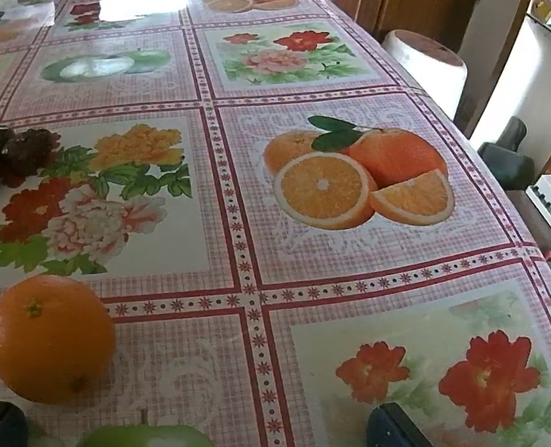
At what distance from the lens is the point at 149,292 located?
0.418 feet

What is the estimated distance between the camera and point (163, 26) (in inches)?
11.18

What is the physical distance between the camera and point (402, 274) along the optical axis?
0.473 ft

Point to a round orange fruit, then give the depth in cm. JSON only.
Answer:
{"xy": [51, 338], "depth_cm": 8.4}

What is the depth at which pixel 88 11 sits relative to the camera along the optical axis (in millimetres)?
312

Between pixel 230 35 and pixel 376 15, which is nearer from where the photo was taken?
pixel 230 35

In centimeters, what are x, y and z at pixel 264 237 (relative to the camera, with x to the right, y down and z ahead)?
(-0.4, 0.5, 14.8)

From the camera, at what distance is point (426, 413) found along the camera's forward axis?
109mm

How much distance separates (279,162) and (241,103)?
0.051 meters

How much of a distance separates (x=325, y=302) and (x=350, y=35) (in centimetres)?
23.4

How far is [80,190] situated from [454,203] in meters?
0.163

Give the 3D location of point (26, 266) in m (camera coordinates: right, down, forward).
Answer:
(-0.090, 0.013, 0.126)

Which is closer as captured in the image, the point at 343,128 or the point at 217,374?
the point at 217,374

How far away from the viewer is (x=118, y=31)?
0.276m

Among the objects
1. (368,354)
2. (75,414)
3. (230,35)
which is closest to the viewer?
(75,414)

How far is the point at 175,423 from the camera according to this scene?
10.0 cm

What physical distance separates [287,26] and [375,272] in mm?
226

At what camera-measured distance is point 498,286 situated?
0.467 feet
